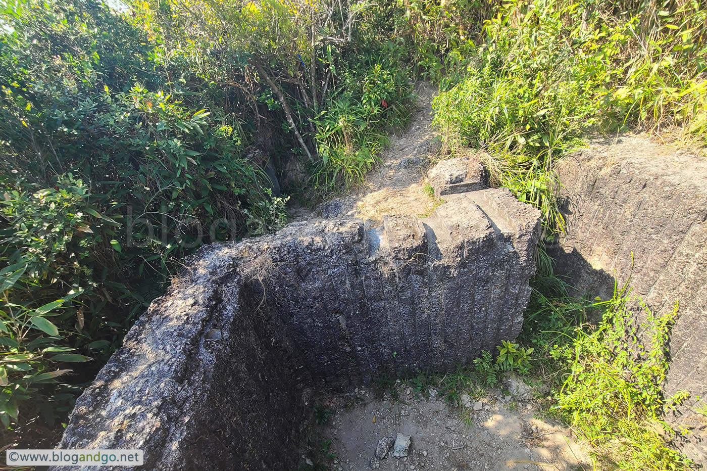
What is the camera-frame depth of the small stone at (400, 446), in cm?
234.6
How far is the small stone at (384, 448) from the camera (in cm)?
235.9
